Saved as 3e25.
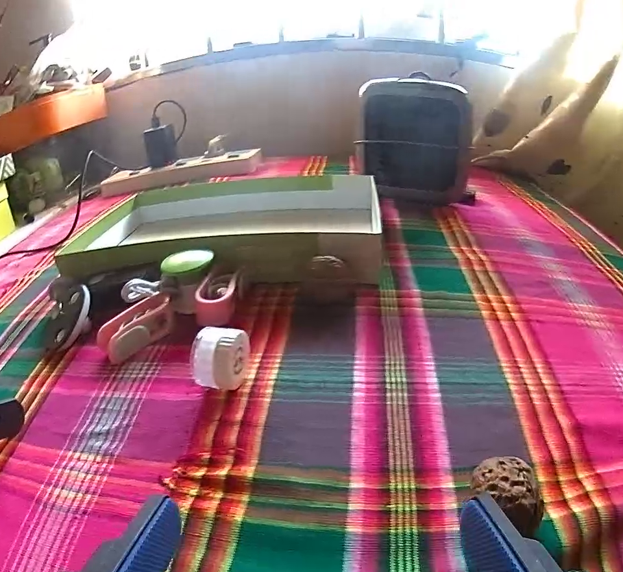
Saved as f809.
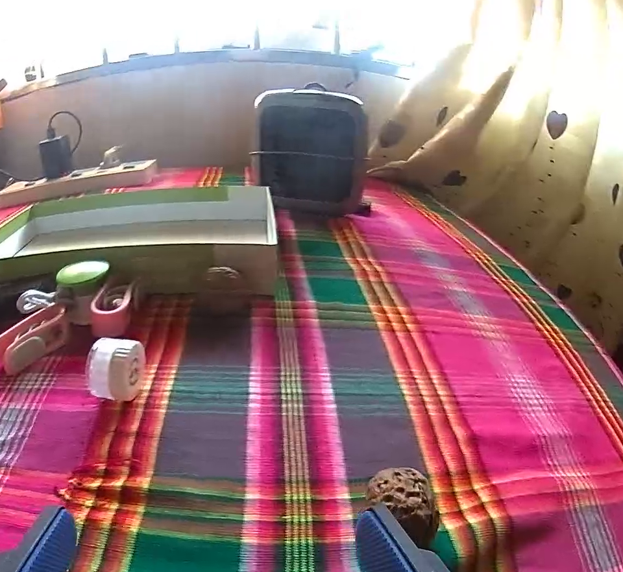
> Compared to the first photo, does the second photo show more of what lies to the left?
no
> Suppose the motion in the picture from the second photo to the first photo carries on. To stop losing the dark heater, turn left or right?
right
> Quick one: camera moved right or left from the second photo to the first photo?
left
